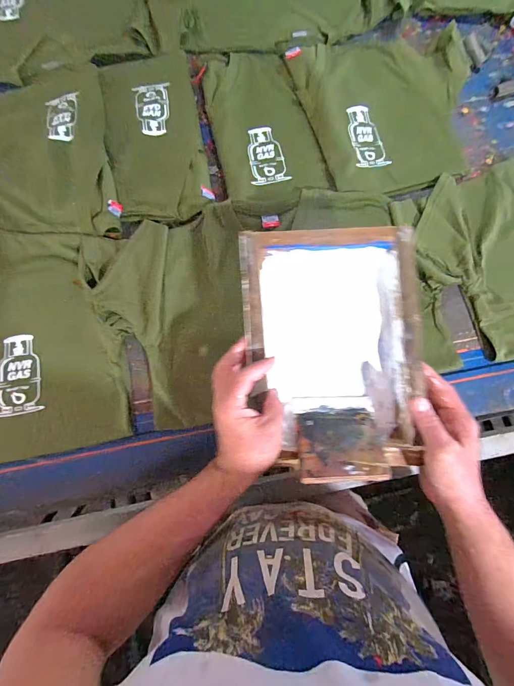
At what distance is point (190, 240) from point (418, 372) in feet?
1.35

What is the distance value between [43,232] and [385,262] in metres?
0.57

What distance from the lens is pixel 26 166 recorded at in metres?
0.59

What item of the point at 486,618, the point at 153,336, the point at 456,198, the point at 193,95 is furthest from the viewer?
the point at 193,95

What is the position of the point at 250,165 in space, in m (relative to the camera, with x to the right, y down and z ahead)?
(-0.013, -0.331, 0.625)

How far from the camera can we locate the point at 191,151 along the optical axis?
631 millimetres

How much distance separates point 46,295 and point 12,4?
66.9cm

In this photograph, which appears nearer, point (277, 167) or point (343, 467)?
point (343, 467)

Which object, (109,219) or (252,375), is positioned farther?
(109,219)

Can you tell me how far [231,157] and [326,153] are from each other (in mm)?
175

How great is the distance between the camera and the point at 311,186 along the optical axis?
0.61 meters

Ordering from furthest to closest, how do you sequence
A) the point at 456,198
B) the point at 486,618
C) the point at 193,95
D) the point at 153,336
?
the point at 193,95, the point at 456,198, the point at 153,336, the point at 486,618

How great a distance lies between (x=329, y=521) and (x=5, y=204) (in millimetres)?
711

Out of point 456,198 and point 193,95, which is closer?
point 456,198

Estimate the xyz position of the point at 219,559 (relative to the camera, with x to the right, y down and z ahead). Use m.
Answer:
(-0.042, 0.240, 0.372)

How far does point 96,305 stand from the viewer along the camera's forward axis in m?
0.52

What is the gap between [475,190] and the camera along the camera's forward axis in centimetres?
60.7

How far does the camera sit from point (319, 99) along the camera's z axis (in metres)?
0.63

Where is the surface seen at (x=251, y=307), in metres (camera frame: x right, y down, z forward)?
(-0.008, -0.047, 0.442)

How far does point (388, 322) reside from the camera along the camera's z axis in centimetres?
46.6

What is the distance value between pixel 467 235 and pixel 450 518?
457 mm

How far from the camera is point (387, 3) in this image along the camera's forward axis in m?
0.73

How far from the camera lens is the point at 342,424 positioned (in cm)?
43.1
